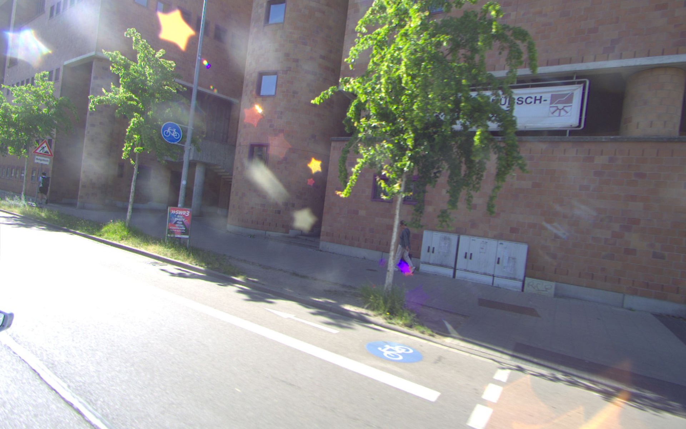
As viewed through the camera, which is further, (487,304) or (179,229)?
(179,229)

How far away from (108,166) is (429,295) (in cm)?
2092

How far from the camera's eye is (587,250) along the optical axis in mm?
10014

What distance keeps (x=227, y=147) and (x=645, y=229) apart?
70.9 feet

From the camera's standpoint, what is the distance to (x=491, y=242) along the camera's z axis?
10917mm

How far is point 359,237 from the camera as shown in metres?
13.7

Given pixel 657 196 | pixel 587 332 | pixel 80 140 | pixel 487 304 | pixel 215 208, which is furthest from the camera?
pixel 215 208

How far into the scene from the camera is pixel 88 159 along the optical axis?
66.1 ft

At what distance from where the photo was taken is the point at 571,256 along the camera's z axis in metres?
10.2

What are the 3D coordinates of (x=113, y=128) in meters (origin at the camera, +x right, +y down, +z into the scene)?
(-13.75, -5.48, 20.93)

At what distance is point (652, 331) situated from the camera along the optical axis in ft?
23.9

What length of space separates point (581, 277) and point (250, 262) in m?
9.51

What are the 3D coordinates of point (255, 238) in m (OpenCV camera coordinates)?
(-4.15, 0.64, 16.39)

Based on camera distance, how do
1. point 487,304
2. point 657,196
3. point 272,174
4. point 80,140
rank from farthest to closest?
1. point 80,140
2. point 272,174
3. point 657,196
4. point 487,304

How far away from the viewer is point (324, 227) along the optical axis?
14497 millimetres

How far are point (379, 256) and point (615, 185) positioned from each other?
7419 mm

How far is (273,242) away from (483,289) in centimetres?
918

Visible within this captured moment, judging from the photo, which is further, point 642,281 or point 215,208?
point 215,208

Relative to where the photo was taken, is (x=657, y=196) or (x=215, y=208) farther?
(x=215, y=208)

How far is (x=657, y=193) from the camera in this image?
30.6 feet

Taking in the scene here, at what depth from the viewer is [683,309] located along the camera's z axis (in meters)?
8.95

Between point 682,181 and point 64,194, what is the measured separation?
30.2 m

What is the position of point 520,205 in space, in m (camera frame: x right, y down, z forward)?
(5.44, -0.57, 10.94)
